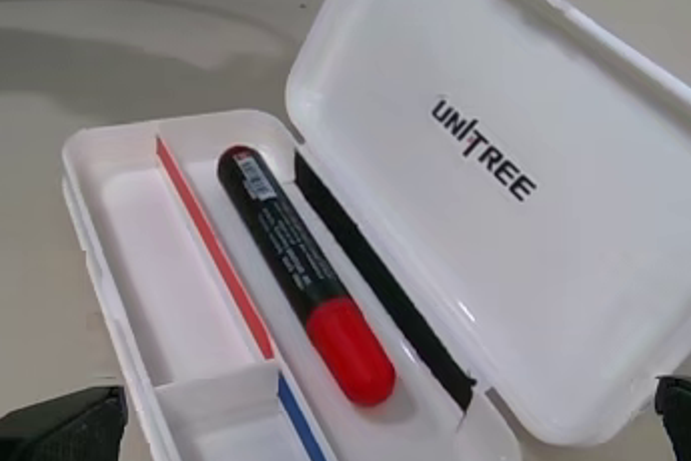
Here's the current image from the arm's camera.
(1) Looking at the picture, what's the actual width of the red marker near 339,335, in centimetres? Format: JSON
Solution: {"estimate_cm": 1.7}
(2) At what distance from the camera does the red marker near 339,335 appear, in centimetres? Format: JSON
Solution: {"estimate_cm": 22.7}
